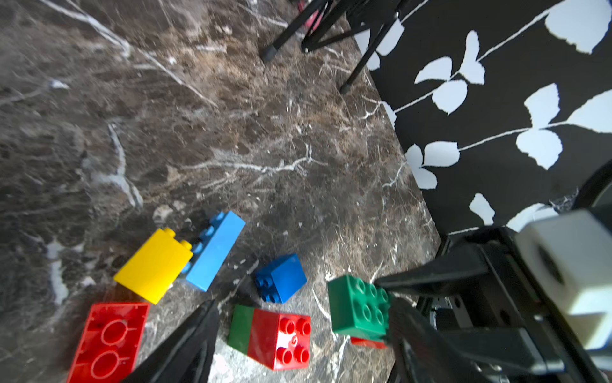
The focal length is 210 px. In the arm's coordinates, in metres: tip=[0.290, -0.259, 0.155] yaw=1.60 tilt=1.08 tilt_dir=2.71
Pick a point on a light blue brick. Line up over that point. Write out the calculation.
Light blue brick: at (215, 250)
Where the gripper would land: (200, 300)
Offset right in the image ≈ -0.004 m
Offset up in the image ≈ 0.036 m
Image right, in the arm's axes = (cos(yaw), sin(yaw)) = (cos(1.60), sin(1.60)) = (-0.029, 1.000)
Image up, in the arm's axes = (-sin(yaw), cos(yaw)) = (-1.000, -0.029)
Move = offset right × image right + offset up × image up = -0.004 × (-0.029, 1.000) + 0.036 × (-1.000, -0.029) = (-0.036, -0.005) m
Target = tip + move = (0.290, -0.259) + (-0.036, -0.005) = (0.254, -0.264) m
Length of the move = √((-0.036)² + (-0.005)²) = 0.036 m
Lined up before moving (within 0.02 m)? 0.036 ≥ 0.02, so no
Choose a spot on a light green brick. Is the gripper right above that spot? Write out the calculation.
Light green brick: at (240, 326)
Where the gripper would land: (200, 300)
Offset right in the image ≈ 0.033 m
Offset up in the image ≈ -0.020 m
Image right, in the arm's axes = (cos(yaw), sin(yaw)) = (cos(1.60), sin(1.60)) = (-0.029, 1.000)
Image up, in the arm's axes = (-sin(yaw), cos(yaw)) = (-1.000, -0.029)
Move = offset right × image right + offset up × image up = 0.033 × (-0.029, 1.000) + (-0.020) × (-1.000, -0.029) = (0.019, 0.034) m
Target = tip + move = (0.290, -0.259) + (0.019, 0.034) = (0.309, -0.225) m
Length of the move = √(0.019² + 0.034²) = 0.039 m
Lined up (within 0.02 m)? 0.039 ≥ 0.02, so no
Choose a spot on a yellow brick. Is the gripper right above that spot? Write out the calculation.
Yellow brick: at (154, 265)
Where the gripper would land: (200, 300)
Offset right in the image ≈ -0.045 m
Offset up in the image ≈ 0.022 m
Image right, in the arm's axes = (cos(yaw), sin(yaw)) = (cos(1.60), sin(1.60)) = (-0.029, 1.000)
Image up, in the arm's axes = (-sin(yaw), cos(yaw)) = (-1.000, -0.029)
Move = offset right × image right + offset up × image up = -0.045 × (-0.029, 1.000) + 0.022 × (-1.000, -0.029) = (-0.021, -0.046) m
Target = tip + move = (0.290, -0.259) + (-0.021, -0.046) = (0.269, -0.305) m
Length of the move = √((-0.021)² + (-0.046)²) = 0.051 m
Lined up (within 0.02 m)? 0.051 ≥ 0.02, so no
